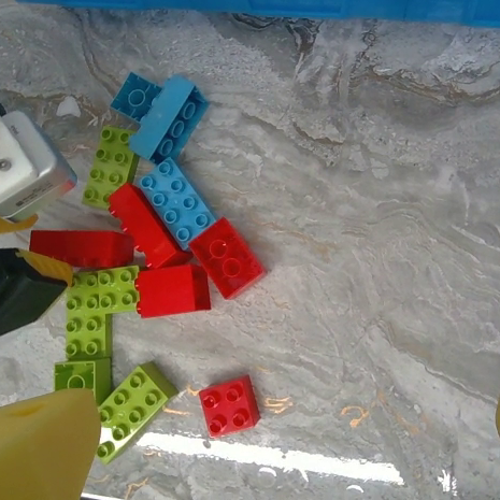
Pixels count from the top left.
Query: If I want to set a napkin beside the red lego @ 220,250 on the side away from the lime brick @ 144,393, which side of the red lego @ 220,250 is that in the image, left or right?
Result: right
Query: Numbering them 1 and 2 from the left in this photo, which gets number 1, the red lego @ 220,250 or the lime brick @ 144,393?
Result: the lime brick
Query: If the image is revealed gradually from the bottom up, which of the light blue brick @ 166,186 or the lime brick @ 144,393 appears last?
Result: the light blue brick
